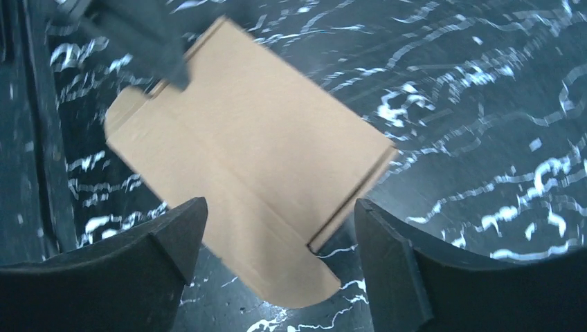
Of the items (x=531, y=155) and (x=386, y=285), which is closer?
(x=386, y=285)

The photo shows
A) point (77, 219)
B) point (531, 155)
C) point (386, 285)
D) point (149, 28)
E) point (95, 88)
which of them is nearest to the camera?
point (386, 285)

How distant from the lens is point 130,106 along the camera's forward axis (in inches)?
9.81

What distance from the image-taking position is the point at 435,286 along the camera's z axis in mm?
67

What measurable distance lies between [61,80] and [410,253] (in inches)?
15.76

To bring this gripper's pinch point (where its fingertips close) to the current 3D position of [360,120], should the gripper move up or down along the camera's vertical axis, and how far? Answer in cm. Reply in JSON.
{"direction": "up", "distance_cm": 5.2}

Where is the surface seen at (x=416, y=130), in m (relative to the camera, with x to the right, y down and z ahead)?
(0.104, -0.033, 0.256)

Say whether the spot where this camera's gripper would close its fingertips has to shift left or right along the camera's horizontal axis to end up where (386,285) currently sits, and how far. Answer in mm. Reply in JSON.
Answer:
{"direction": "right", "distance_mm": 39}

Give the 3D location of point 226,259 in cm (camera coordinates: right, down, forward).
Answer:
(-4.7, 6.2, 20.5)

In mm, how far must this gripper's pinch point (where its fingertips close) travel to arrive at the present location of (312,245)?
64

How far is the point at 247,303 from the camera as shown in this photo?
24.9 cm

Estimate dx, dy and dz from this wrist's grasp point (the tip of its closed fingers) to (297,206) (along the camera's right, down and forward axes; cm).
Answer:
(1.1, 0.8, 5.6)

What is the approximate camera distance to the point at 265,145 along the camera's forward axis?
8.56 inches

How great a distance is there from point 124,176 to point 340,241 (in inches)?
8.48

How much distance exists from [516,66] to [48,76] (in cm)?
47.3

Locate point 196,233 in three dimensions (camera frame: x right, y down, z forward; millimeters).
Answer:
(-44, 29, 136)

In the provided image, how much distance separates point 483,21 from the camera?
0.872 feet

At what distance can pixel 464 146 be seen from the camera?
246 mm

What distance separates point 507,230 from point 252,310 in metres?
0.211

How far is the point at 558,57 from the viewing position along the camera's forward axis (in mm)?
249

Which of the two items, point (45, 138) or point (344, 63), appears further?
point (45, 138)

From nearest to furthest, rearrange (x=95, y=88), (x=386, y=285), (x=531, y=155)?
(x=386, y=285), (x=531, y=155), (x=95, y=88)

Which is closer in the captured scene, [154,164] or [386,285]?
[386,285]

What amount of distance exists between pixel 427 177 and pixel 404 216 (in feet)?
0.123

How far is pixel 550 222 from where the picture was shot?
225 millimetres

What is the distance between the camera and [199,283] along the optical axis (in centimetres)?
25.9

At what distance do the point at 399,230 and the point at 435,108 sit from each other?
0.644ft
